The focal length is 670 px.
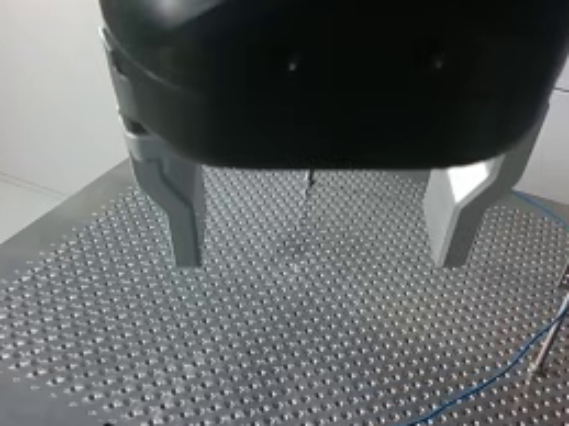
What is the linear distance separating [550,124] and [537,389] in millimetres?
892

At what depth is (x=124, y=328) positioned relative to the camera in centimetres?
66.6

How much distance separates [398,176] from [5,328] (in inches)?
24.12

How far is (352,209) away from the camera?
3.033ft

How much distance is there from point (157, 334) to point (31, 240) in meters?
0.215

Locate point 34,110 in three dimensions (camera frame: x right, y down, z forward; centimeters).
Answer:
(-71.7, -29.2, 190.5)

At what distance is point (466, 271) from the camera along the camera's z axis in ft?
2.734

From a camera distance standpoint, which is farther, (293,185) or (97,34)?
(97,34)

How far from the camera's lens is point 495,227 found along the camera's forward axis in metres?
0.935

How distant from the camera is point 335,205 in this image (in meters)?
0.930

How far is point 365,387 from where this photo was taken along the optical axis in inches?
25.26

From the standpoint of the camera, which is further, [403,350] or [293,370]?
[403,350]

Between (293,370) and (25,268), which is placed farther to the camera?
(25,268)

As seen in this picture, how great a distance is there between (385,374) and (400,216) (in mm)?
315

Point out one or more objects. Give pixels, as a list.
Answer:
- blue cable (491,383)

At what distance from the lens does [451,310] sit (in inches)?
29.95

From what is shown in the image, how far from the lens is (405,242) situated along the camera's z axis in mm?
872

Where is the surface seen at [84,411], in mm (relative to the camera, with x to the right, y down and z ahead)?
(-173, 172, 571)
